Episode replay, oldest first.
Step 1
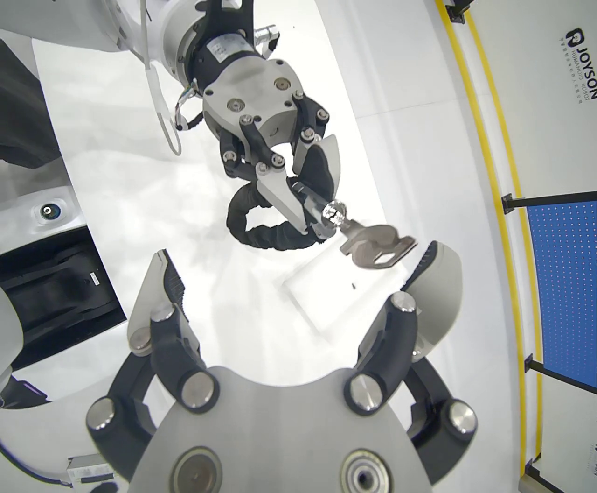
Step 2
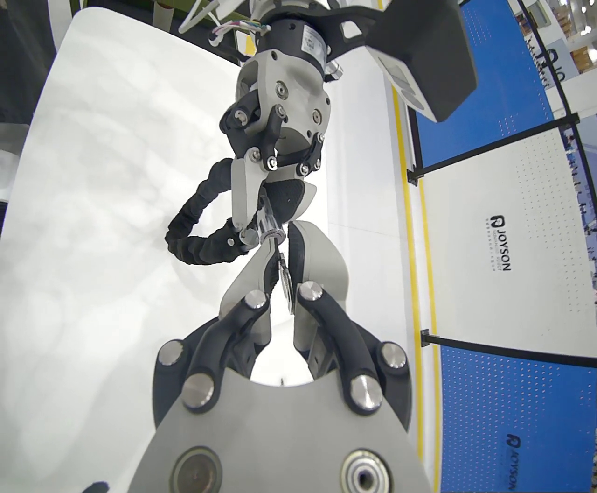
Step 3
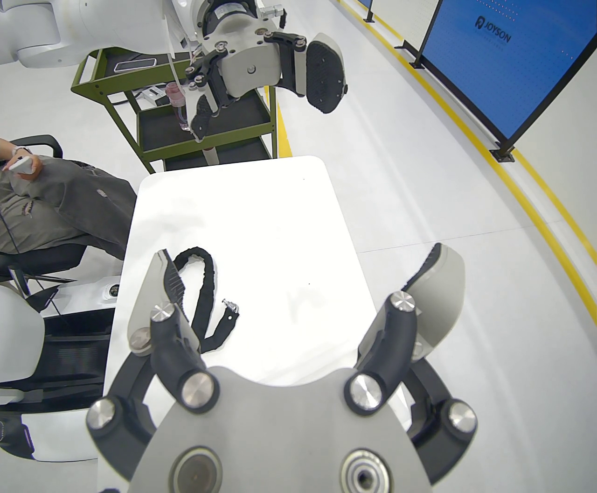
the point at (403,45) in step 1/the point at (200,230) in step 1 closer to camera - The point at (200,230) in step 1
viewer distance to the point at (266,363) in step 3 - 18.0 in
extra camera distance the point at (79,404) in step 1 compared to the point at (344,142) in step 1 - 14.3 in
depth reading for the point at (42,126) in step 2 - 12.5 in
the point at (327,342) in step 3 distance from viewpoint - 18.8 in
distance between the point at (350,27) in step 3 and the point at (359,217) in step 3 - 123.1 in
